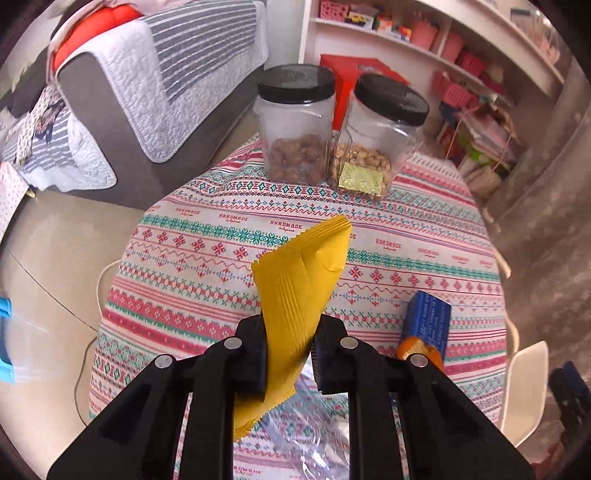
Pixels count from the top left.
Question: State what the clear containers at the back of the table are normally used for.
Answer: They are used for storing dry foods such as nuts.

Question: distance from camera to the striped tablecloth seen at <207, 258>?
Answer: 263 mm.

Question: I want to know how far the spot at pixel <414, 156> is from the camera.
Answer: It's about 380 mm away.

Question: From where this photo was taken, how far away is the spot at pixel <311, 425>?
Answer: Around 183 mm.

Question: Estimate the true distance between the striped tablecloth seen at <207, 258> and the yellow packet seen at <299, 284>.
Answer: 202 mm or so.

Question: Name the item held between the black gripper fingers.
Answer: a yellow packet

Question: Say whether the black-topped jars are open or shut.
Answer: shut

